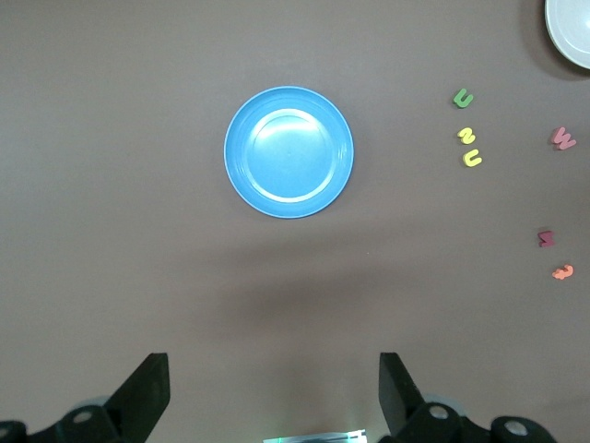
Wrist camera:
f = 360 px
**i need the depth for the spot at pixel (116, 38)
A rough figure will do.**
21 inches.

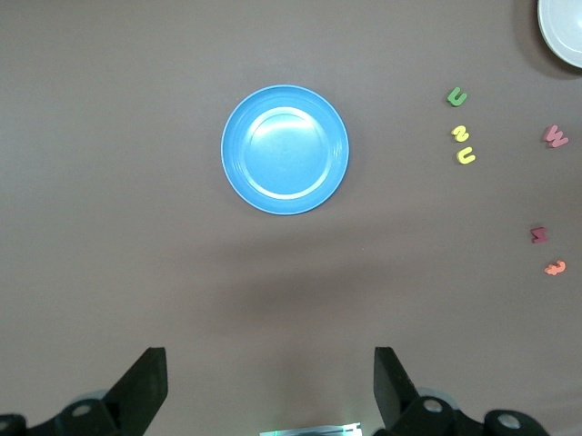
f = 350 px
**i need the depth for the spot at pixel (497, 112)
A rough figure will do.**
22 inches.

